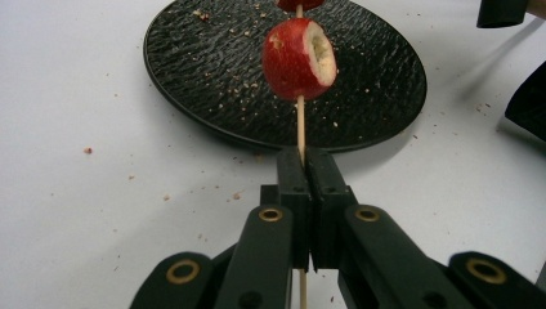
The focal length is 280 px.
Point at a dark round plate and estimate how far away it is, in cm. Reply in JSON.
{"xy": [201, 49], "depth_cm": 20.9}
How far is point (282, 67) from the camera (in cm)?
8.7
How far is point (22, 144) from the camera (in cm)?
15.7
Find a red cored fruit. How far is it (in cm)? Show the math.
Position in the image: (298, 59)
Edge pixels: (288, 21), (307, 98)
Apparent size = √((307 − 288)² + (98 − 21)²) = 79 px
True size ≈ 2.4 cm
Distance = focal length × true size ÷ apparent size = 280 × 2.4 ÷ 79 = 8.5 cm
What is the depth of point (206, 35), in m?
0.221
